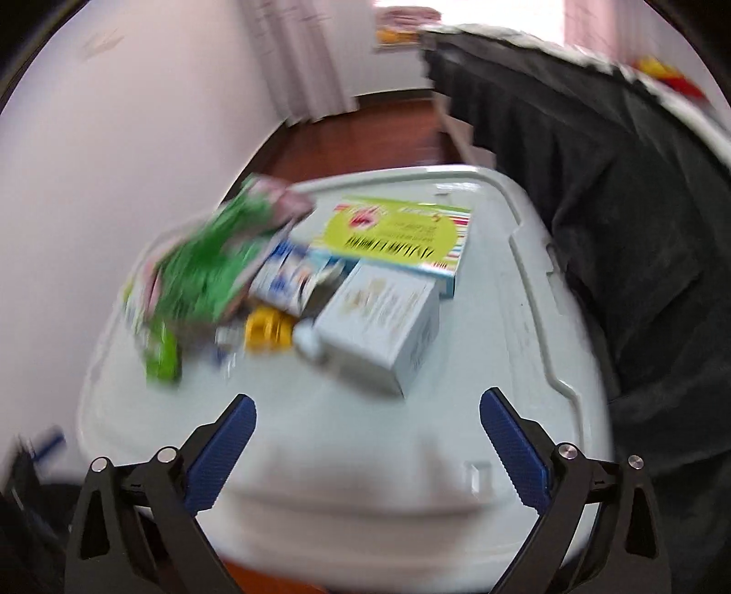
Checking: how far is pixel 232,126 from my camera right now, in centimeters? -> 103.8
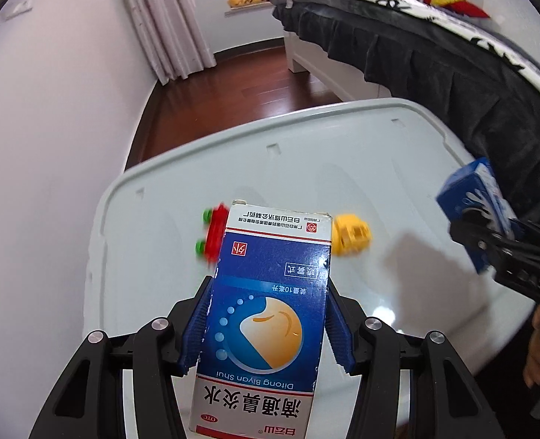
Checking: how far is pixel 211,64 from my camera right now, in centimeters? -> 148.2
